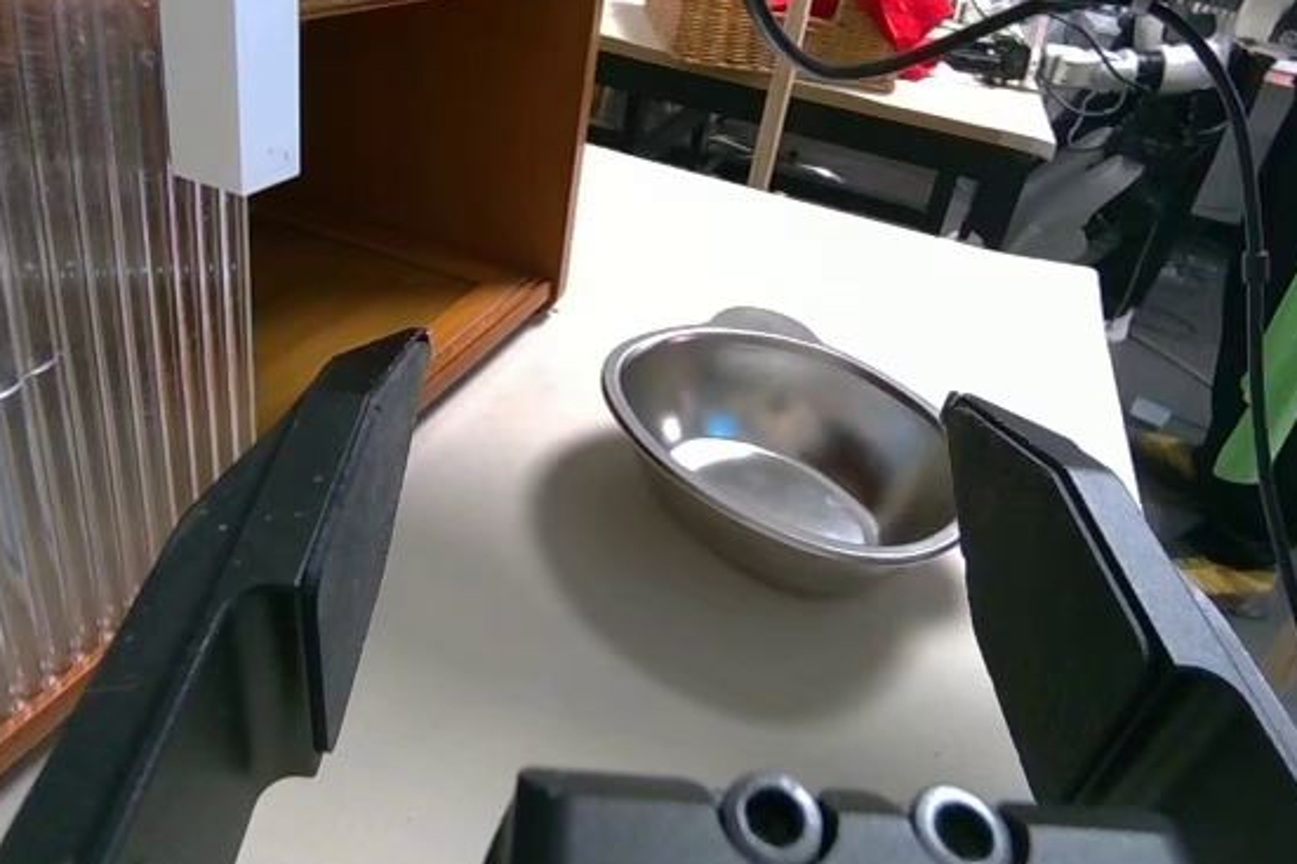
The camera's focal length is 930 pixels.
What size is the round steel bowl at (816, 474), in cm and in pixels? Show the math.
Physical size ≈ 14.4 cm
Endpoints: (614, 353), (945, 551)
Apparent size = √((945 - 614)² + (551 - 353)²) = 386 px
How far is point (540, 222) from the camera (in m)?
0.47
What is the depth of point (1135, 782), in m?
0.07
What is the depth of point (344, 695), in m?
0.08
